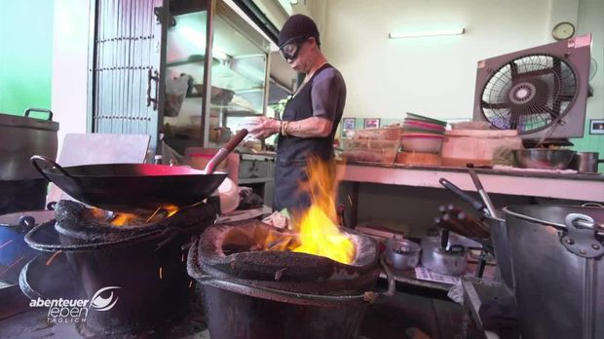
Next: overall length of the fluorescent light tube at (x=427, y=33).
1.0 m

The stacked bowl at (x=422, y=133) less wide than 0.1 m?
no

